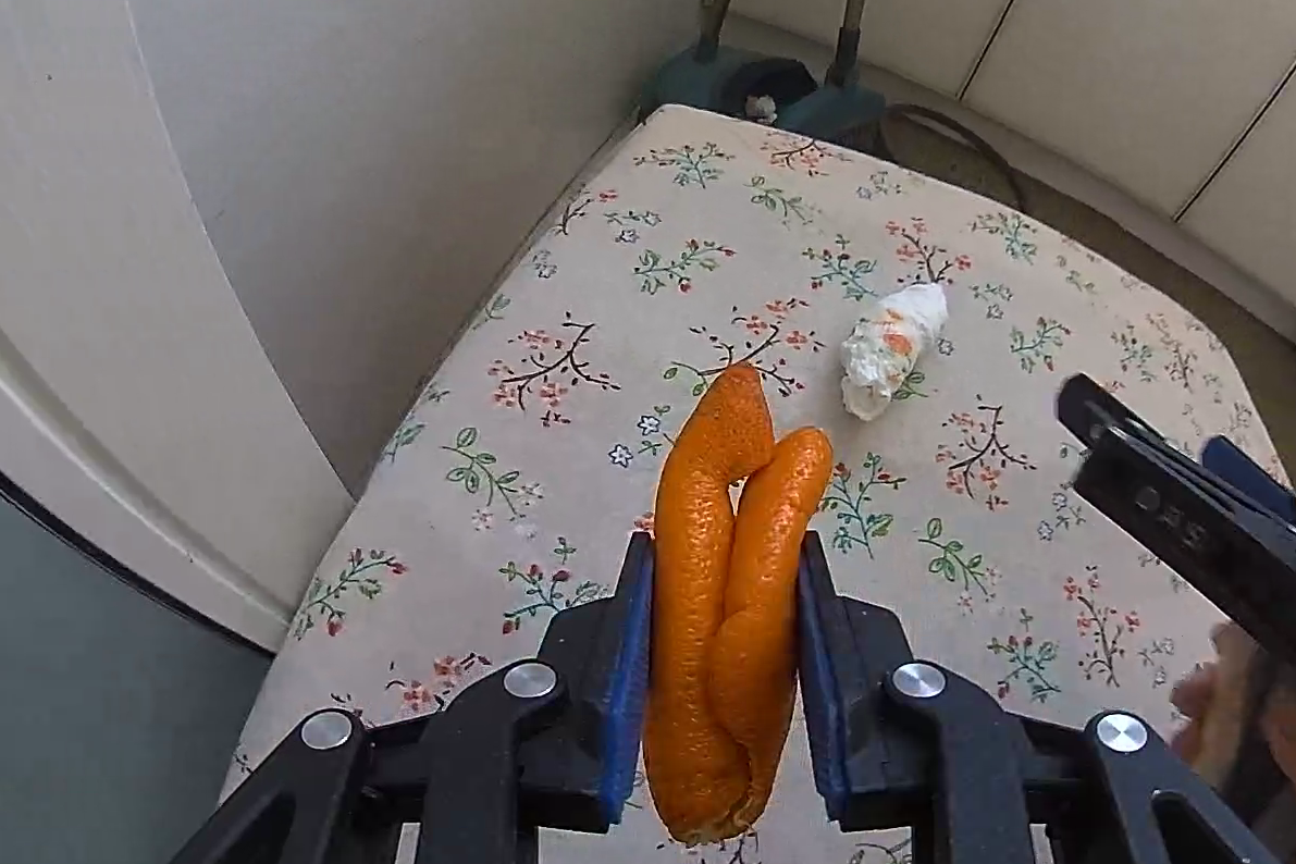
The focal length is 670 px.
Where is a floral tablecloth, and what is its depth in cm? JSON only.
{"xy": [959, 550], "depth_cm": 27.9}
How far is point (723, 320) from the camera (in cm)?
31.7
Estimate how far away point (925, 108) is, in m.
0.896
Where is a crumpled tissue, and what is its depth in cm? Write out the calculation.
Position in the image: (893, 349)
Endpoints: (858, 321), (916, 365)
Apparent span = √((916 − 858)² + (365 − 321)²) = 73 px
True span ≈ 3.2 cm
Depth = focal length × true span / apparent span = 670 × 3.2 / 73 = 29.4 cm
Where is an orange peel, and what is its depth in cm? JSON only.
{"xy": [723, 605], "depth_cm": 10.2}
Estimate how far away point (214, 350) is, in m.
0.146
